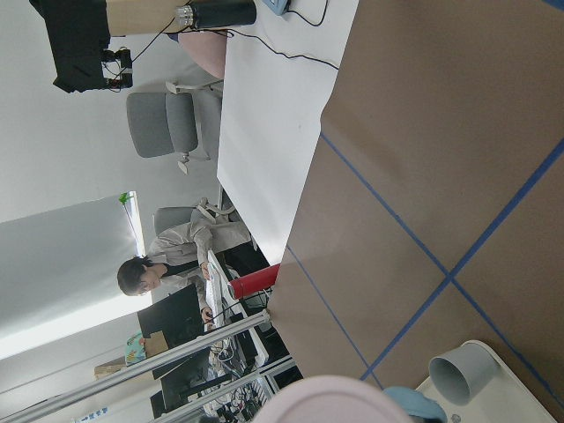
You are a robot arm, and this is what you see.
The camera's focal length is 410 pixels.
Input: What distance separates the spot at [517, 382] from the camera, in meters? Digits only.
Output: 0.604
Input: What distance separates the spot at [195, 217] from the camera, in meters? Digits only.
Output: 2.790
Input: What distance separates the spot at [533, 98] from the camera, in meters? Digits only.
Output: 0.486
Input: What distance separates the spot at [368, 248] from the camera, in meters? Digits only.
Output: 0.846
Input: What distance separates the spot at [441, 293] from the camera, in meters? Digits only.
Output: 0.700
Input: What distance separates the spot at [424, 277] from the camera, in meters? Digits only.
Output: 0.726
